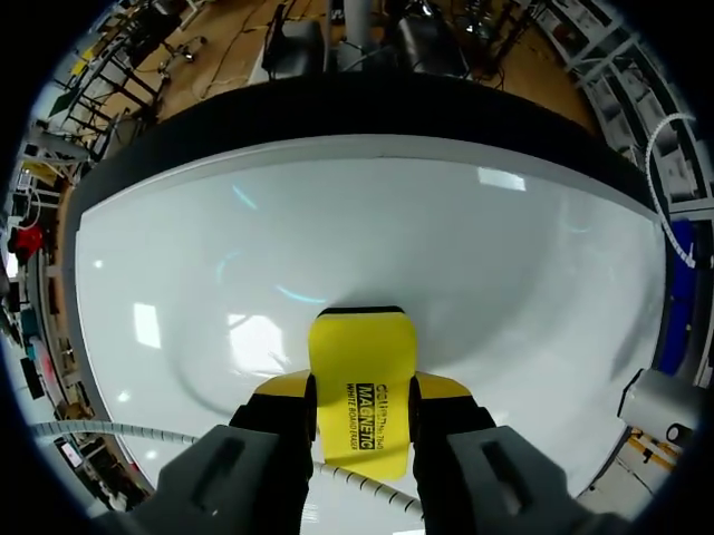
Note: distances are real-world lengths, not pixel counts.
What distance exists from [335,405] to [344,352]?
2.5cm

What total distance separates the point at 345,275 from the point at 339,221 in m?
0.030

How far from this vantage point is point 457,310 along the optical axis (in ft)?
0.411

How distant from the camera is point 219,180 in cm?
12.6

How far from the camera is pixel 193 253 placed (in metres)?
0.127

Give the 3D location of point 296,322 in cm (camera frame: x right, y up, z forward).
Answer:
(-3.8, -2.8, 12.7)

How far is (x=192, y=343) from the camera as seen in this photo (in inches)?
5.09

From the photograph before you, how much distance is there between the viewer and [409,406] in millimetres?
87

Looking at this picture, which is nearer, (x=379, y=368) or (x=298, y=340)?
(x=379, y=368)

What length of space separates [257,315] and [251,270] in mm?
27

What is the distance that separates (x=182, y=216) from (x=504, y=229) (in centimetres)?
21.4

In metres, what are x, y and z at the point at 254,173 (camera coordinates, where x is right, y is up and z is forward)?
(-0.066, 0.061, 0.125)

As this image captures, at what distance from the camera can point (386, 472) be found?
8.6 centimetres

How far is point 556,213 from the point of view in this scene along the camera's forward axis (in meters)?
0.122

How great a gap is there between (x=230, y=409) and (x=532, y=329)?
22.0cm

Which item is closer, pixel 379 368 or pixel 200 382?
pixel 379 368

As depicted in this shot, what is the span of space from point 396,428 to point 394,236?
96 millimetres

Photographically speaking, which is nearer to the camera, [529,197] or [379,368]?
[379,368]

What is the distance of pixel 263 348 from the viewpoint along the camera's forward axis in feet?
0.421

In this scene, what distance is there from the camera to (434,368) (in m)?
0.127

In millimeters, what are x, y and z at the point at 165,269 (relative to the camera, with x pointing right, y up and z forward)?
(-145, 3, 128)
